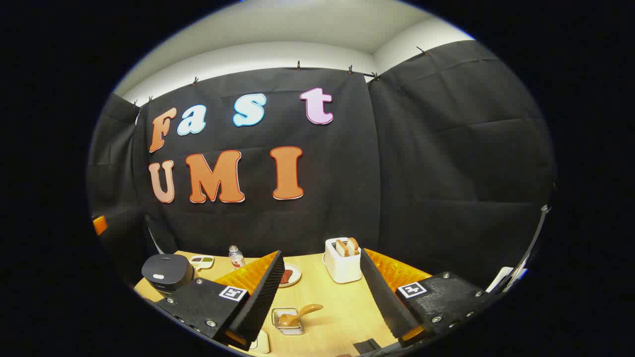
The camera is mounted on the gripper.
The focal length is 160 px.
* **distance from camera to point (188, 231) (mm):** 731
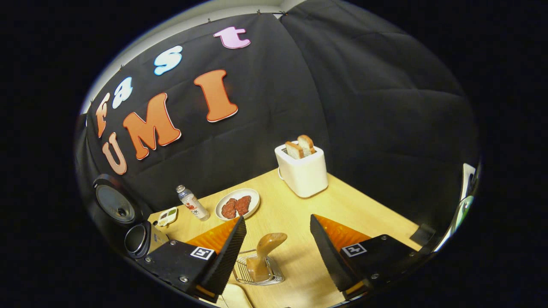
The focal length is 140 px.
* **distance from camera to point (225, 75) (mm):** 552
